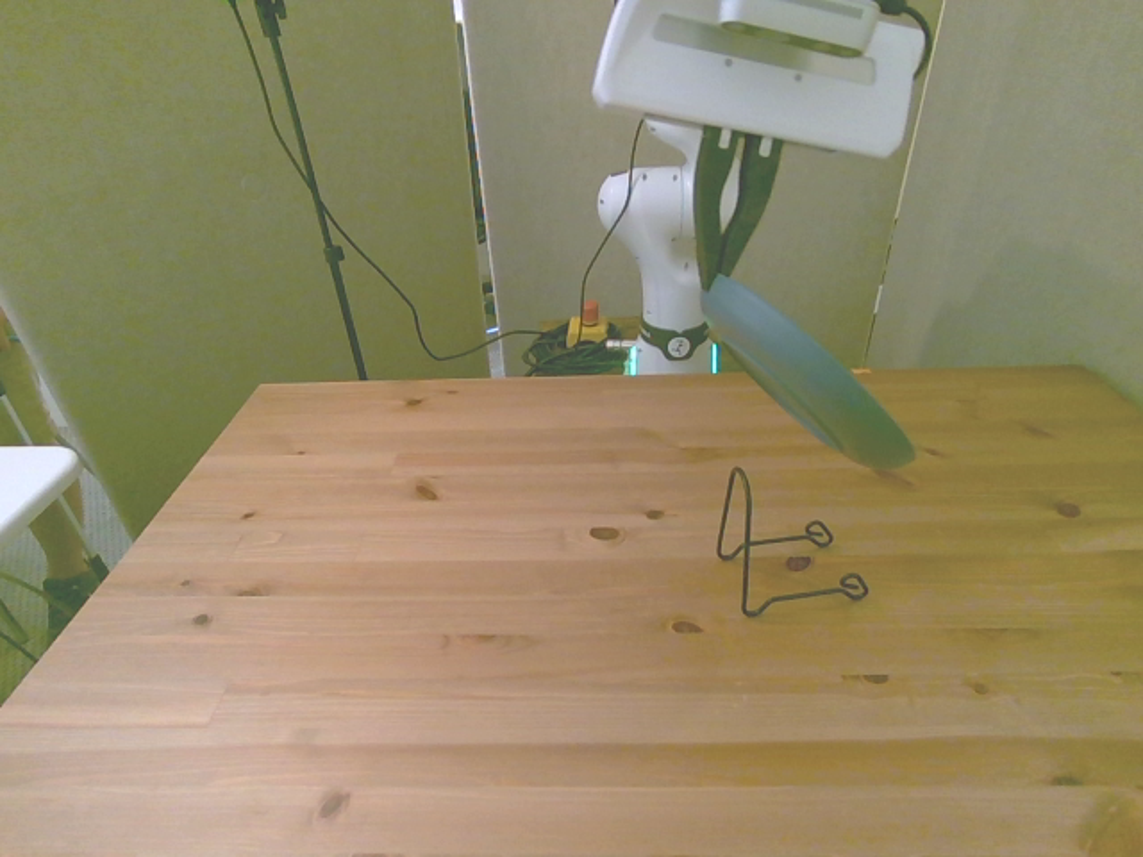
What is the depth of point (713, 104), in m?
0.421
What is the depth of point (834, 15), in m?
0.412
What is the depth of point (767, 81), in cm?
41.9
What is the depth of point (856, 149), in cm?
45.1
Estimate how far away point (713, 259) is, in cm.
45.3
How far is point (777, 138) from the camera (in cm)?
43.5
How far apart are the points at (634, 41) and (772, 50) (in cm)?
8.4
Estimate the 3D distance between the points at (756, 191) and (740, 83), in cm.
6.4
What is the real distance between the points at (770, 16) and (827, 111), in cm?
6.4
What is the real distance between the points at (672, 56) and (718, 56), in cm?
2.8
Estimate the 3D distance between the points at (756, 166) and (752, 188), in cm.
1.3
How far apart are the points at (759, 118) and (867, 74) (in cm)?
6.9
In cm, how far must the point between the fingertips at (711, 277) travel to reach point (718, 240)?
2.7
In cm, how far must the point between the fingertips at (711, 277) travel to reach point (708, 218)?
4.0
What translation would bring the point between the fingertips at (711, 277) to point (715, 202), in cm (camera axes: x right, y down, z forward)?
-0.2, -4.3, -2.4
